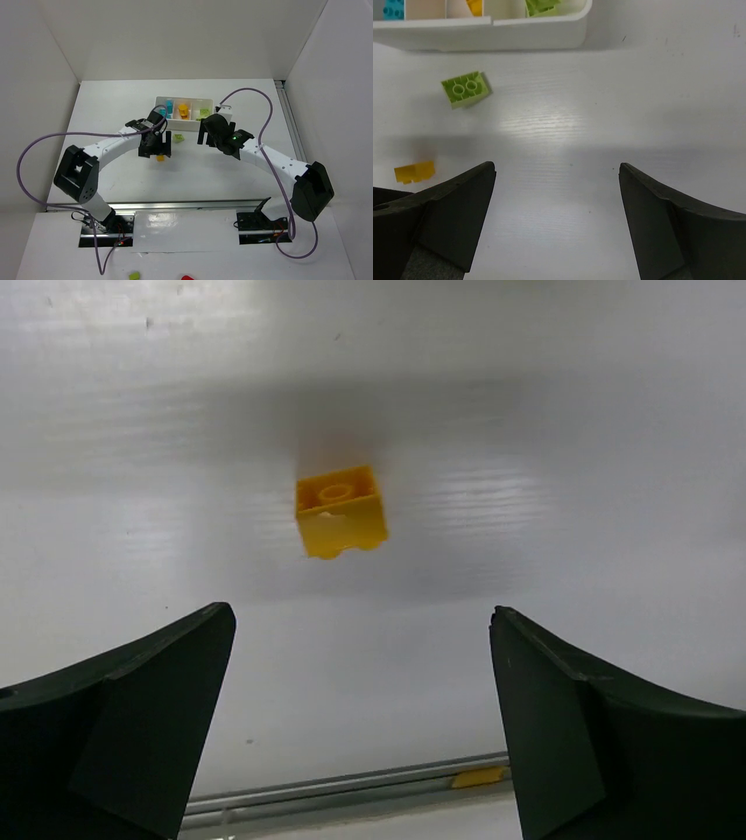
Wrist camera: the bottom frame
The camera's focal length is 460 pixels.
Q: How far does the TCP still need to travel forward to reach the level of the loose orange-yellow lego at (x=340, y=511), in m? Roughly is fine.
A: about 0.04 meters
